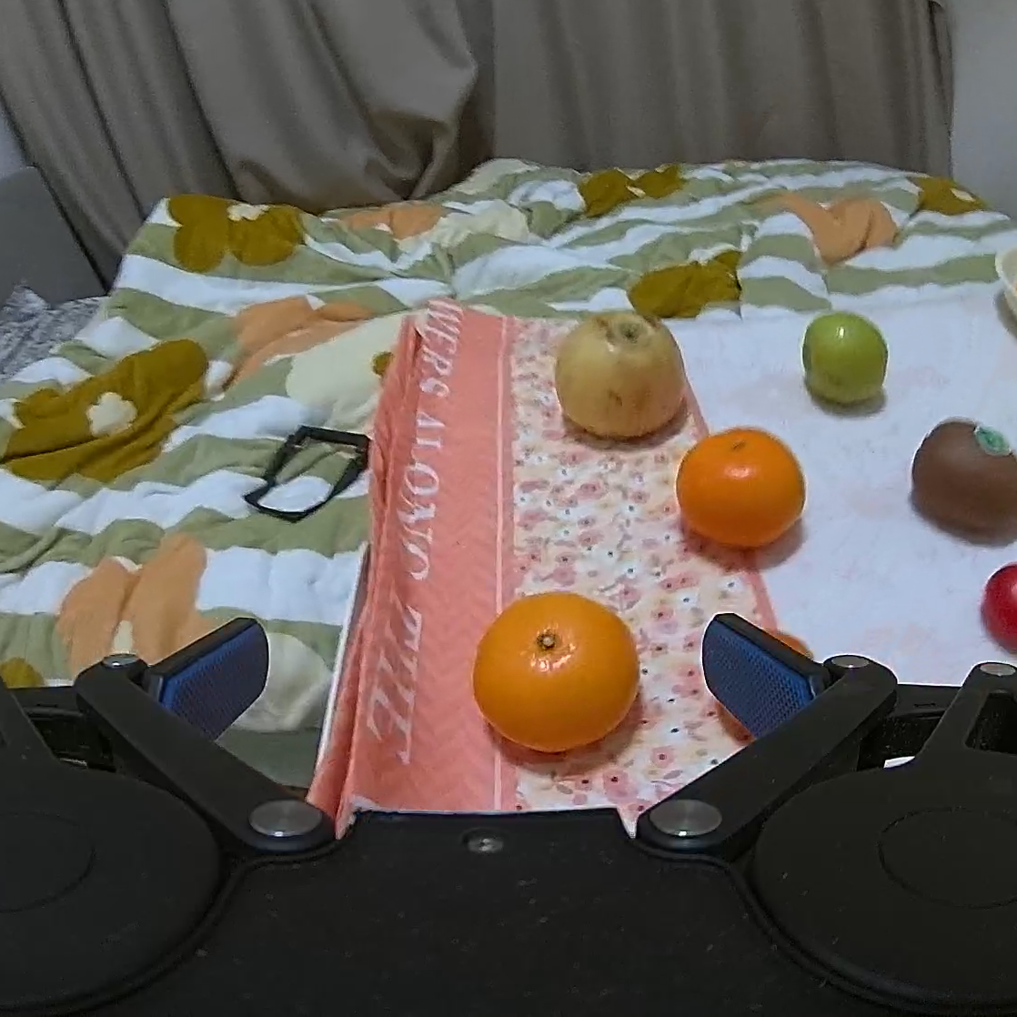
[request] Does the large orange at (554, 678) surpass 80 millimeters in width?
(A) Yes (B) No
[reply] (B) No
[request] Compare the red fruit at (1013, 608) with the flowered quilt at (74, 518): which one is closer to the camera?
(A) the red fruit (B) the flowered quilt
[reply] (A) the red fruit
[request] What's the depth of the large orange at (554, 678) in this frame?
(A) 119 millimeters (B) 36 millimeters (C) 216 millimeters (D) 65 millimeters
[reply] (C) 216 millimeters
